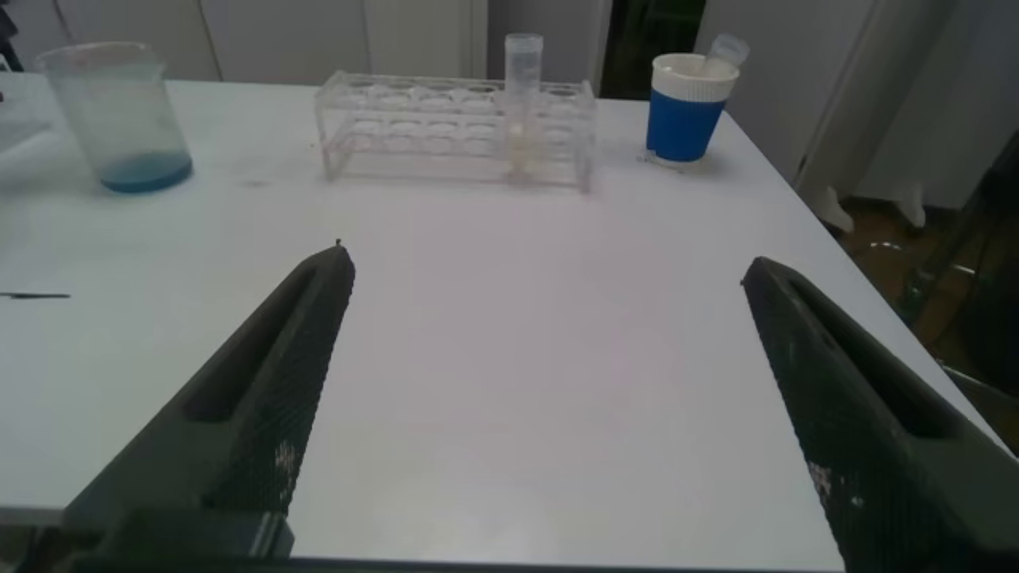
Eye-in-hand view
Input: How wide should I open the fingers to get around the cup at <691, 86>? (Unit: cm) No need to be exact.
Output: Around 6 cm
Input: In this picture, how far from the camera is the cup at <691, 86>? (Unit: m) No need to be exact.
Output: Around 0.45 m
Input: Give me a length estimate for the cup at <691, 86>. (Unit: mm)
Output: Around 102 mm
